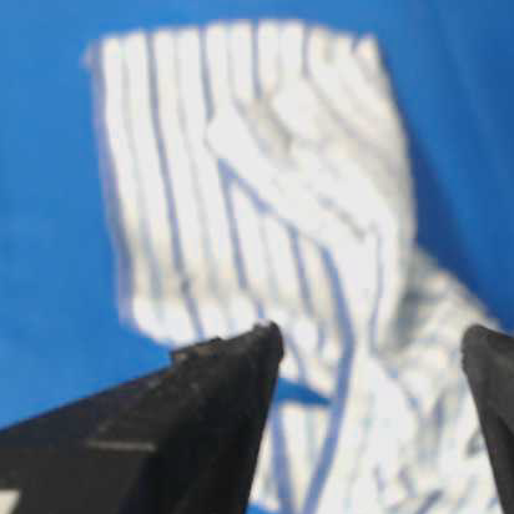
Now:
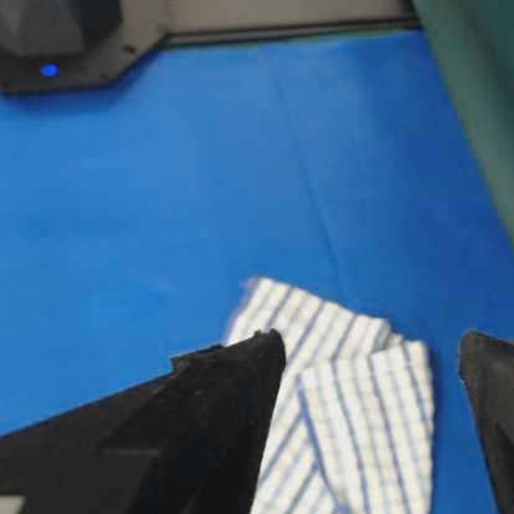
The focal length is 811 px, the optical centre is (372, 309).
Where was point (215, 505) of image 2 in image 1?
on the gripper
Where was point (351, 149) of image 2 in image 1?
out of view
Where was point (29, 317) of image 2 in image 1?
[6, 57]
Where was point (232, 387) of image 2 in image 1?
on the gripper
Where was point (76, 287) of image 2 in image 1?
[69, 16]
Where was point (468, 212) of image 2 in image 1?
out of view
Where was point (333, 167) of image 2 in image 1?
out of view
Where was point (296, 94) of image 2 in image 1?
out of view
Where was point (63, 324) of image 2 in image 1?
[52, 68]
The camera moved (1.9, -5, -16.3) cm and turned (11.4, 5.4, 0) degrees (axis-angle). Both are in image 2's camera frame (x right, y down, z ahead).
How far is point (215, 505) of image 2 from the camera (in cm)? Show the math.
In image 1: it moves with the camera, so can't triangulate
Depth by eye ≈ 12.2 cm
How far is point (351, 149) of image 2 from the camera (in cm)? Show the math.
In image 1: out of view, so can't triangulate
Depth by eye ≈ 67.4 cm
